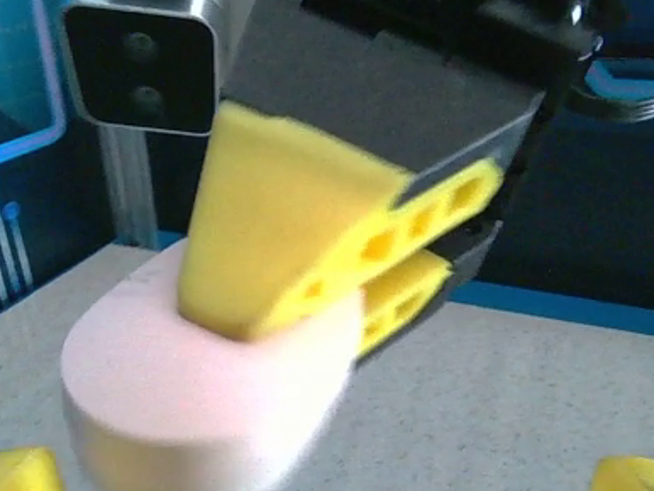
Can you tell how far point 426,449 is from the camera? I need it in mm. 474 millimetres
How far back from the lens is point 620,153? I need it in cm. 61.1 centimetres
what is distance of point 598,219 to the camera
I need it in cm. 64.3 centimetres
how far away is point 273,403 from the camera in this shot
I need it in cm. 9.2 centimetres
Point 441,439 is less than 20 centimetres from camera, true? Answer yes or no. No
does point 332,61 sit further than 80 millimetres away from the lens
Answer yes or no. Yes
